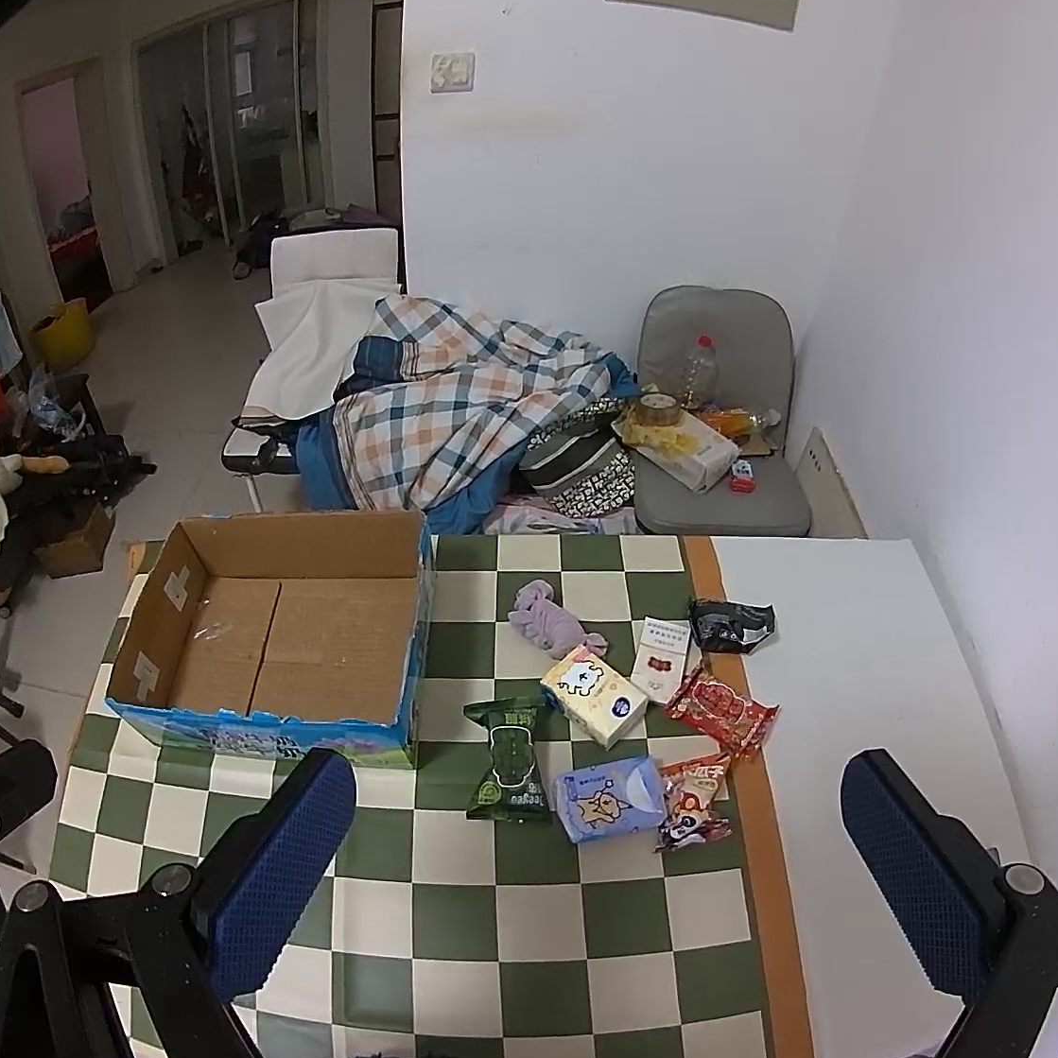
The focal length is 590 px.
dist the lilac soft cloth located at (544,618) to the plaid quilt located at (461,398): 0.731 m.
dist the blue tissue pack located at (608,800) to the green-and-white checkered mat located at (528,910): 0.130 m.
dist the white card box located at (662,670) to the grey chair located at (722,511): 0.680 m.
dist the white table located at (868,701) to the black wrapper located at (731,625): 0.198 m.
